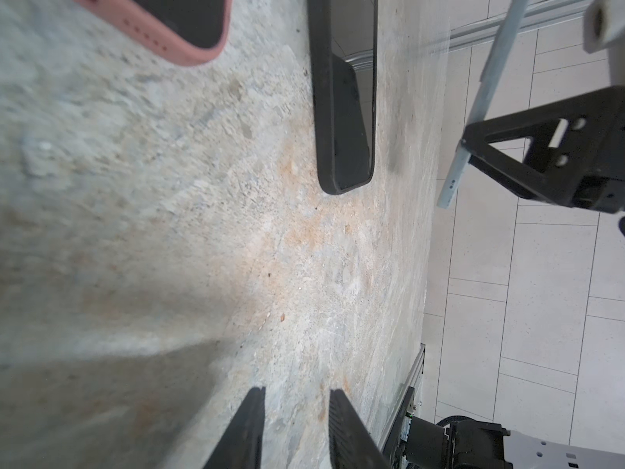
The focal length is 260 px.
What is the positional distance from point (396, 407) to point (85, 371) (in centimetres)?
47.2

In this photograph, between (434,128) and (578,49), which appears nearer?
(434,128)

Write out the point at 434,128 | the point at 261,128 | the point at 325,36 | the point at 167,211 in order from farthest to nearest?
the point at 434,128
the point at 325,36
the point at 261,128
the point at 167,211

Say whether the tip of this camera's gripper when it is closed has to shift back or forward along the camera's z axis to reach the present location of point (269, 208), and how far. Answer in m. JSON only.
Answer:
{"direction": "forward", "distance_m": 0.025}

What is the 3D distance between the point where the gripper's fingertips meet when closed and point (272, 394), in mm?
41

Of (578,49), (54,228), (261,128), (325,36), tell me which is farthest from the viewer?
(578,49)

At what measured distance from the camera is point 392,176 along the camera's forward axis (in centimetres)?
29.8

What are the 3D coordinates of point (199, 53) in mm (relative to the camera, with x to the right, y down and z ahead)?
(-31, -45, 72)

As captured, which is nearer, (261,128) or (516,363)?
(261,128)

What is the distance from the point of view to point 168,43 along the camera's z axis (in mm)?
66

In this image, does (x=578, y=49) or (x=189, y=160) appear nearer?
(x=189, y=160)

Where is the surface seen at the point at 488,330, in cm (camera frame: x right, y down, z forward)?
(42.5, 21.9, 64.8)

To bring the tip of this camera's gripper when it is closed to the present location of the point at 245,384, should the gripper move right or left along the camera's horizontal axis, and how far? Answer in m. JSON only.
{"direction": "left", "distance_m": 0.023}

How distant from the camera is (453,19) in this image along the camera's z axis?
656mm

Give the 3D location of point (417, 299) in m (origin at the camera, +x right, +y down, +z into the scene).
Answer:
(0.213, 0.127, 0.542)

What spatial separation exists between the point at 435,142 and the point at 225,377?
627 mm

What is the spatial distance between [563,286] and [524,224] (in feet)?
0.466

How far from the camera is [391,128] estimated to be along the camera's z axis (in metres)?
0.276

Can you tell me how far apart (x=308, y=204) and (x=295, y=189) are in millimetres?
14

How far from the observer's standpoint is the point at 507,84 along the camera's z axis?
0.656 meters

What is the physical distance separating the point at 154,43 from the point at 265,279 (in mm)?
83

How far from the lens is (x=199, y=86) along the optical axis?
0.272 feet

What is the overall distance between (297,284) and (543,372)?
747 mm

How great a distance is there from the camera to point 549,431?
1.937ft

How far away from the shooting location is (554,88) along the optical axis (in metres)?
0.617

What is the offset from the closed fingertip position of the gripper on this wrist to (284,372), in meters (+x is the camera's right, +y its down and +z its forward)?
(-0.009, 0.011, 0.042)

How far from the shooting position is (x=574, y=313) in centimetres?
58.2
